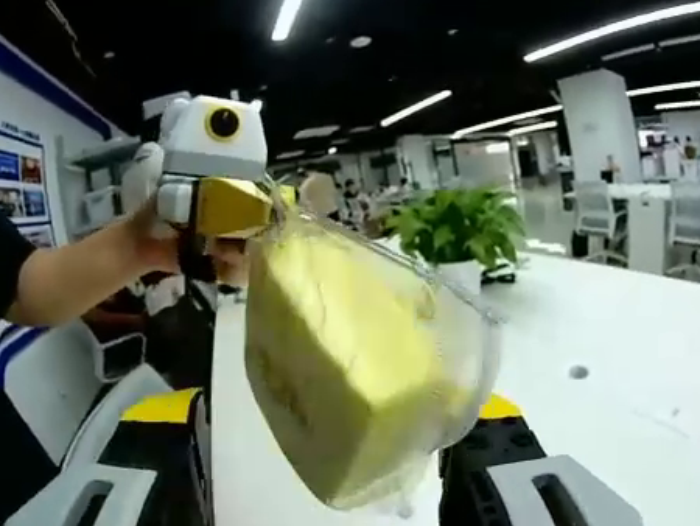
what depth is the point at [456, 131] at
A: 916.1 centimeters
B: 488.1 centimeters
B
please estimate depth for the potted plant at [461, 227]
A: 46.2 centimeters
B: 75.8 centimeters
C: 28.2 centimeters
B
What's the camera depth reading for the point at [148, 380]?
A: 80.5 centimeters
B: 42.8 centimeters
B
farther from camera: the point at [111, 262] or the point at [238, 378]?
A: the point at [238, 378]
B: the point at [111, 262]
A
How far does the point at [311, 2] lie from the point of view of this shot?
A: 222.7 centimeters
B: 473.2 centimeters
A
How far away from the viewer does the point at [234, 136] sit?
A: 30.1 centimeters
B: 21.3 centimeters
B
